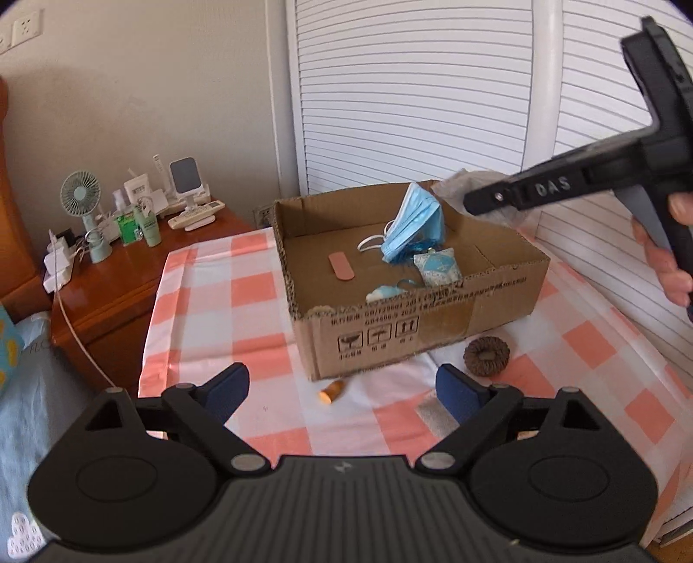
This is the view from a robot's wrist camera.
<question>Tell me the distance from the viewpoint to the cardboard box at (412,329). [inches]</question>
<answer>10 inches.</answer>
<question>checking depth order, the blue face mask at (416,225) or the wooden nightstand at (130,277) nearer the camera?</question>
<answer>The blue face mask.</answer>
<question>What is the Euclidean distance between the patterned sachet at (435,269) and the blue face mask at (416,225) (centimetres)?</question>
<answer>6 centimetres.</answer>
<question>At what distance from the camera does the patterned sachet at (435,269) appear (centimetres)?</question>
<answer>33 centimetres.</answer>
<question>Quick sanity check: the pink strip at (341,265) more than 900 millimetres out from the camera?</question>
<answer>No.</answer>
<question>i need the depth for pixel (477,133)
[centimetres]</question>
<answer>53 centimetres.</answer>
